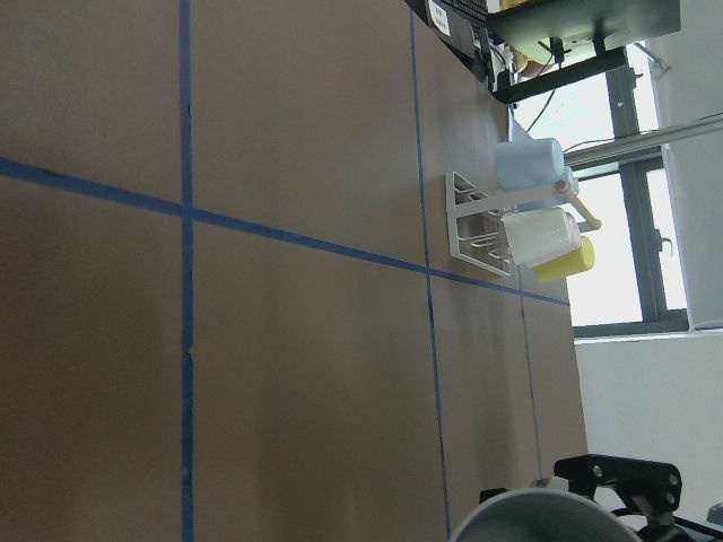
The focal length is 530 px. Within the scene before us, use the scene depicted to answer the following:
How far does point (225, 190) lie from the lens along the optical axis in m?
0.431

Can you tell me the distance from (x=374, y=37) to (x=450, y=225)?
284 mm

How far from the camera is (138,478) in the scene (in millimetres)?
338

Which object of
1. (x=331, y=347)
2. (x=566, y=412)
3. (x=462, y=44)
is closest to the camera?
(x=331, y=347)

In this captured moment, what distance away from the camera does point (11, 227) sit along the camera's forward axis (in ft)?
0.966

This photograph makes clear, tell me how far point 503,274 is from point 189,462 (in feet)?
2.337

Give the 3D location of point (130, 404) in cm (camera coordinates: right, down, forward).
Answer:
(-15.0, 8.5, 34.0)

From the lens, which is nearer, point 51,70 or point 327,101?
point 51,70

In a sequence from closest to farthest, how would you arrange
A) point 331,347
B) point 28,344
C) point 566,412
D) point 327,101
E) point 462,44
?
point 28,344 → point 331,347 → point 327,101 → point 462,44 → point 566,412

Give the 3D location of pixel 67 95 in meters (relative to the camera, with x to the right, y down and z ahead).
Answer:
(-0.186, -0.113, 0.331)

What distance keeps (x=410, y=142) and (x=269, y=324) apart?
0.383 meters

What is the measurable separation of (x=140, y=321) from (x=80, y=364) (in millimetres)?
48

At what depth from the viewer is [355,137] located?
1.994 ft

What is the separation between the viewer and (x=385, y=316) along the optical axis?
24.18 inches

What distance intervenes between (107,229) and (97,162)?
4.5 cm

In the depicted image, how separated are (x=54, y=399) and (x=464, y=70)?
85.8 cm

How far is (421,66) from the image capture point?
79.0 cm

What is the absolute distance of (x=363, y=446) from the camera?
54.2 cm

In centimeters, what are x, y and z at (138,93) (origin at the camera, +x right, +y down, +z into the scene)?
(-16.0, -12.9, 37.5)

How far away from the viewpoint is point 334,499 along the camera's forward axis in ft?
1.623

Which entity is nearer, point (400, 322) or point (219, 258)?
point (219, 258)

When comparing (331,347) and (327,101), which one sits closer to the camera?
(331,347)

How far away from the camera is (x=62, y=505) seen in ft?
0.975
